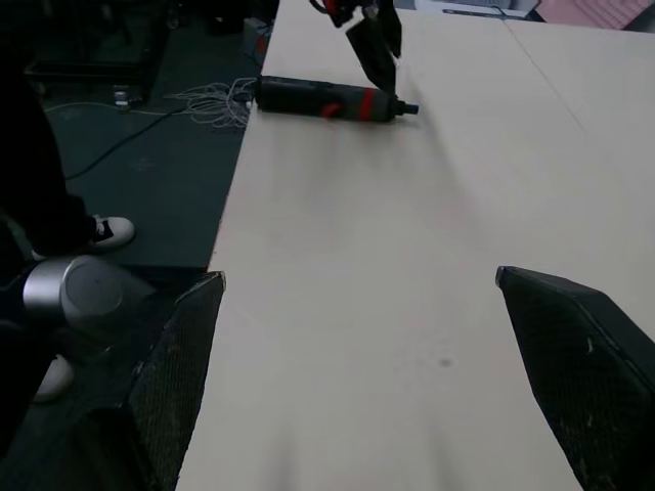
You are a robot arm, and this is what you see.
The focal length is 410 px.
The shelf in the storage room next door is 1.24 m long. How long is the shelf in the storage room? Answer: The shelf in the storage room is 1.24 m long.
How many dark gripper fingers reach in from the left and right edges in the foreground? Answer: Two fingers
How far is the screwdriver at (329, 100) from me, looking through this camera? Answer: I'd say 431 millimetres.
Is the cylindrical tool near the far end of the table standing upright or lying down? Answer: It is lying down on its side.
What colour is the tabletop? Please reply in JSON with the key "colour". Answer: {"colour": "white"}
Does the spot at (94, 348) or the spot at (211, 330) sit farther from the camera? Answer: The spot at (94, 348) is the farther one.
